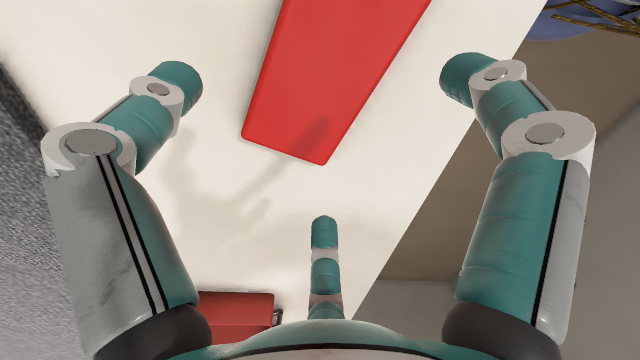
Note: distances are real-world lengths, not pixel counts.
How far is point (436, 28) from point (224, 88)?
0.179 m

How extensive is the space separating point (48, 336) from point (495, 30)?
97.9cm

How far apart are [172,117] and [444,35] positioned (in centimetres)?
20.8

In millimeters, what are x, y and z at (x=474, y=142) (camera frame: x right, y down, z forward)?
(720, -175, 1199)

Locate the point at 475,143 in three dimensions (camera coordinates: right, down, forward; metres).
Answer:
(0.727, -0.171, 1.203)

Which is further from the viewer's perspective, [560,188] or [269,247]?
[269,247]

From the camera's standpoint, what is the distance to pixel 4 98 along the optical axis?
0.207m

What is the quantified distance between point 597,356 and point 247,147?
179.7cm

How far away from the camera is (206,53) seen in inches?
8.05

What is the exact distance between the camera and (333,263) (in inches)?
6.09

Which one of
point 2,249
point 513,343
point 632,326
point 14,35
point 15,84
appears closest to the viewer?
point 513,343

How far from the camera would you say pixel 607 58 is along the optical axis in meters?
0.952

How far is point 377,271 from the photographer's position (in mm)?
471

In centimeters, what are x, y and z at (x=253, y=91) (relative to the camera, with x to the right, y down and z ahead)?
(-5.5, -7.3, 21.3)

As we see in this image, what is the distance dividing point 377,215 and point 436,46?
0.217 metres

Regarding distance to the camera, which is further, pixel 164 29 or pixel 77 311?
pixel 164 29

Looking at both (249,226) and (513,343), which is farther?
(249,226)

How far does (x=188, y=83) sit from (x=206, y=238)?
1.073ft

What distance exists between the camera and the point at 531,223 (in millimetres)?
52

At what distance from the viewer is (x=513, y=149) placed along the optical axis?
6.5 cm

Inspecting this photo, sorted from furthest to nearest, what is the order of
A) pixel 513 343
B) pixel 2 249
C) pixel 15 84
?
pixel 2 249
pixel 15 84
pixel 513 343

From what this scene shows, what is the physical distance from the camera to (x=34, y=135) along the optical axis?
23.3 centimetres

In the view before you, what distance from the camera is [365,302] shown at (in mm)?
2003
